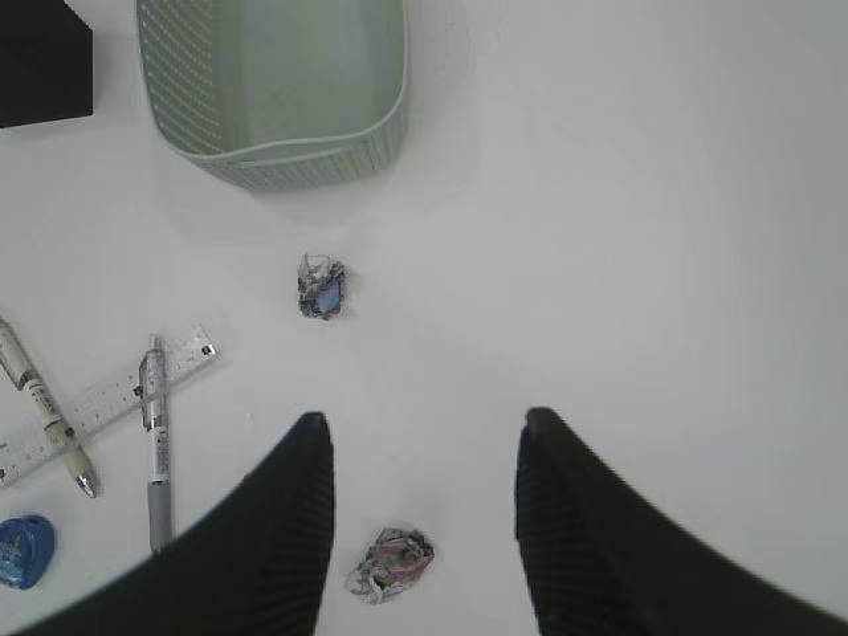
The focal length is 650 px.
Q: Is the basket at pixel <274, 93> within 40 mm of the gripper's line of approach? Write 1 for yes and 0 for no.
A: 0
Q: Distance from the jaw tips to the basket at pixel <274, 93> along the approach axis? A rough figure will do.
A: That'd be 39 cm.
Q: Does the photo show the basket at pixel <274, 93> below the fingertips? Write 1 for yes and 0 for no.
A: 0.
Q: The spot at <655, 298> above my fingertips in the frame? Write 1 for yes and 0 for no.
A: 1.
